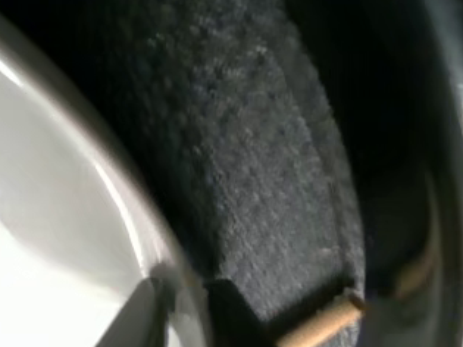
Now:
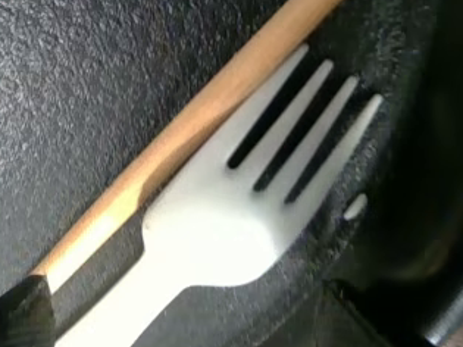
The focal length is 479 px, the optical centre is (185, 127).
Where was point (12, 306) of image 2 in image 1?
on the gripper
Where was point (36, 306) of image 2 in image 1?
on the gripper
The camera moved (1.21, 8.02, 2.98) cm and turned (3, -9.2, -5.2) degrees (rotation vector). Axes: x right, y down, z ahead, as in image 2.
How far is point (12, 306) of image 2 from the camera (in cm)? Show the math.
Same point in image 1: it moves with the camera, so can't triangulate
Depth by eye ≈ 7.7 cm
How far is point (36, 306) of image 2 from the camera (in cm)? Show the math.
Same point in image 1: it moves with the camera, so can't triangulate
Depth by eye ≈ 8.4 cm
